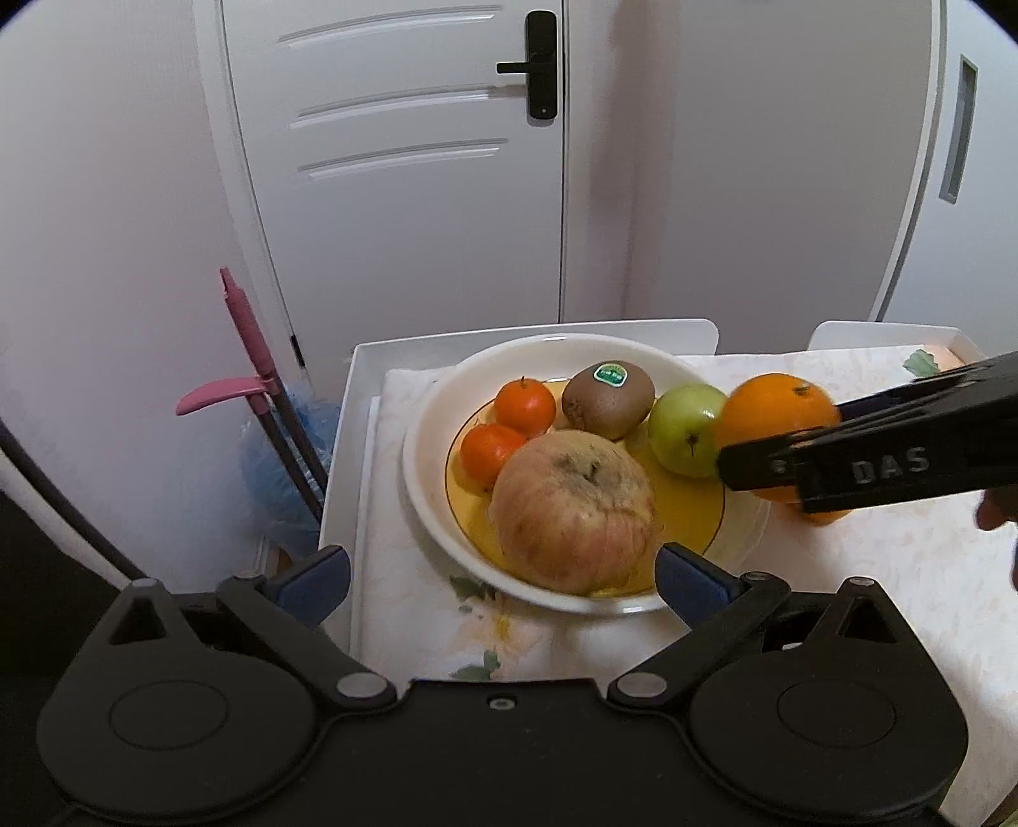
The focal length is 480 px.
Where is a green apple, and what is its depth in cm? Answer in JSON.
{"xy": [686, 429], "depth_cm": 23.8}
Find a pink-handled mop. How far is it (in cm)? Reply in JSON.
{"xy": [251, 341], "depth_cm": 39.2}
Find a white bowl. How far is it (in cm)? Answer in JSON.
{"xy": [425, 420], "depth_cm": 26.6}
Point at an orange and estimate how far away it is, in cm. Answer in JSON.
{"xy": [777, 407], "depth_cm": 16.4}
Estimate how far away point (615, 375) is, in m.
0.273
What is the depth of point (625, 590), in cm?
20.3
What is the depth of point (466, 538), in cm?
23.5
